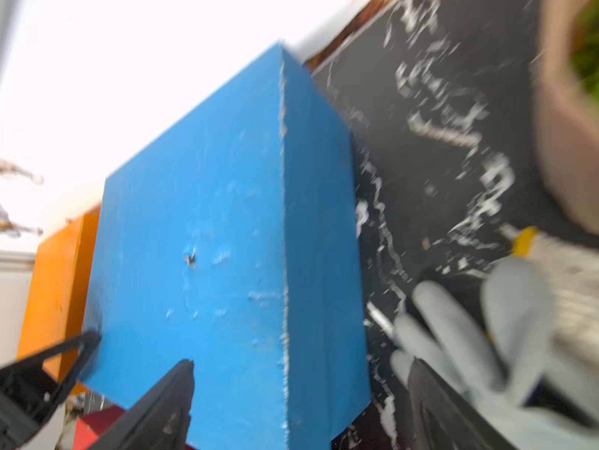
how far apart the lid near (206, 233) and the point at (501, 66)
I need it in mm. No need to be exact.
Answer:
261
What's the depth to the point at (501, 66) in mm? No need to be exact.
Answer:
198
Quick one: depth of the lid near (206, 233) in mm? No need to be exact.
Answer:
187
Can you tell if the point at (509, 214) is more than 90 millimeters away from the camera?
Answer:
Yes
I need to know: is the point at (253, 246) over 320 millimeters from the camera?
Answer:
No
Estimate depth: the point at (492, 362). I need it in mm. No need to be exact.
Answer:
144
